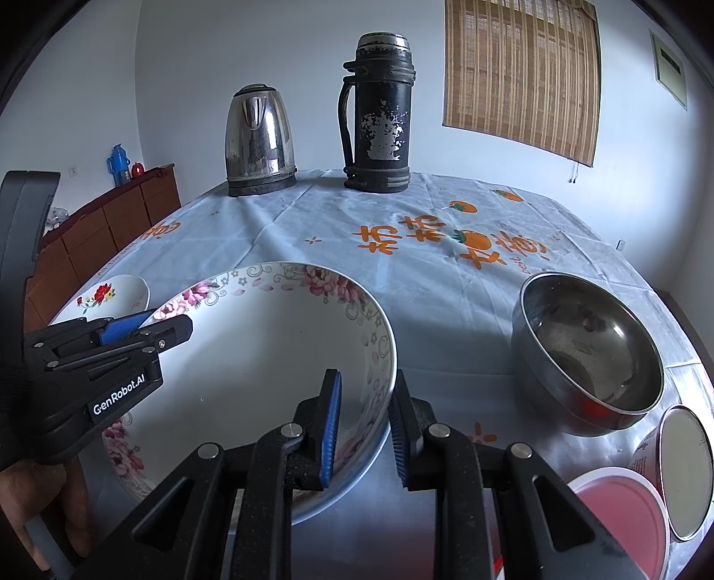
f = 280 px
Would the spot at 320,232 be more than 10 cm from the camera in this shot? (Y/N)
Y
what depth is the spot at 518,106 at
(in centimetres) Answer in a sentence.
The spot at 518,106 has a depth from the camera of 117.7 cm.
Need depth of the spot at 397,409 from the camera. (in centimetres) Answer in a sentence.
The camera sees the spot at 397,409 at a depth of 8.6 cm.
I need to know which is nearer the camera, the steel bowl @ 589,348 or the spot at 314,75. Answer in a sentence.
Between the steel bowl @ 589,348 and the spot at 314,75, the one closer to the camera is the steel bowl @ 589,348.
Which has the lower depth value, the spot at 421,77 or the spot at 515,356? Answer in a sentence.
When the spot at 421,77 and the spot at 515,356 are compared by distance to the camera, the closer is the spot at 515,356.
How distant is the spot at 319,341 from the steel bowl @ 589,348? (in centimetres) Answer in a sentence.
Measured point to point, the steel bowl @ 589,348 and the spot at 319,341 are 18.7 cm apart.
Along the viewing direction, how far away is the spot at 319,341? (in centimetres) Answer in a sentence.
The spot at 319,341 has a depth from the camera of 16.0 cm.
